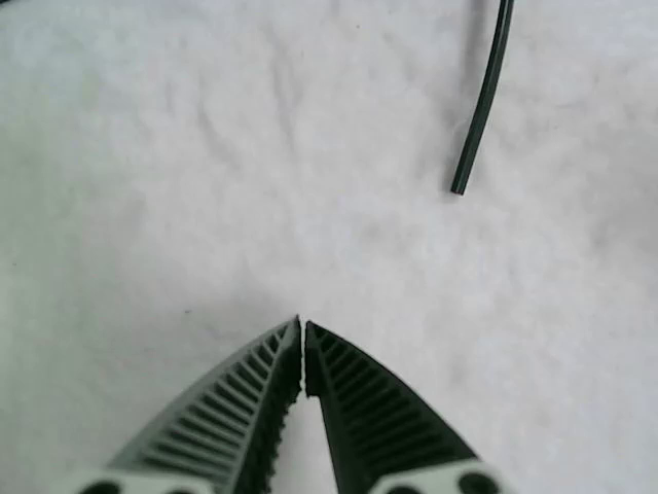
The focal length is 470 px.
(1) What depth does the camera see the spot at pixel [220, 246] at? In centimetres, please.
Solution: 15.6 cm
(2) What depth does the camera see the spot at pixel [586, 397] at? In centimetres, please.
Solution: 15.1 cm
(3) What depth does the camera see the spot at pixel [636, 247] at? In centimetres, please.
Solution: 15.5 cm
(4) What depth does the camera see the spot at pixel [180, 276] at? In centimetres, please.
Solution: 15.5 cm
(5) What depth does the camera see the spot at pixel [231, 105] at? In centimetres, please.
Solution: 16.0 cm
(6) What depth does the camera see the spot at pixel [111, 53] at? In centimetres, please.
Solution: 16.0 cm
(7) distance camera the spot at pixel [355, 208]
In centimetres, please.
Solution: 15.8 cm
